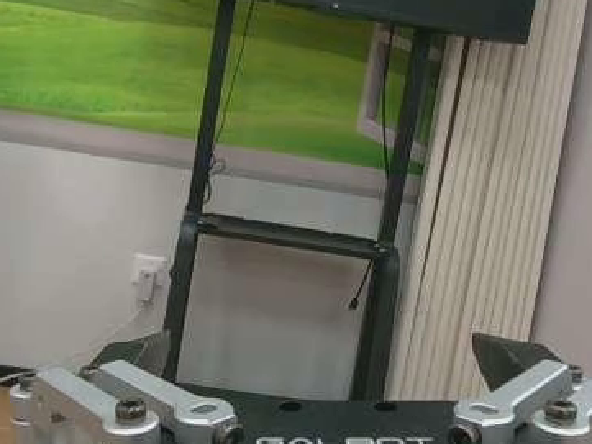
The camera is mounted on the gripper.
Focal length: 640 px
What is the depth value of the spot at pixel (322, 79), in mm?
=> ~1795 mm
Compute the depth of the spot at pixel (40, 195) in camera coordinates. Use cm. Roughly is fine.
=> ~176 cm
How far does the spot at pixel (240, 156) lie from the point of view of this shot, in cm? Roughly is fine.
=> ~181 cm
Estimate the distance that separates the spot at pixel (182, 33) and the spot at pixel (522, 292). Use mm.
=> ~1178 mm
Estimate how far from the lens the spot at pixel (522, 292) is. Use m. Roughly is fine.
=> ~1.80 m
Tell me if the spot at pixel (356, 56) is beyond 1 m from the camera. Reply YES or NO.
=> YES
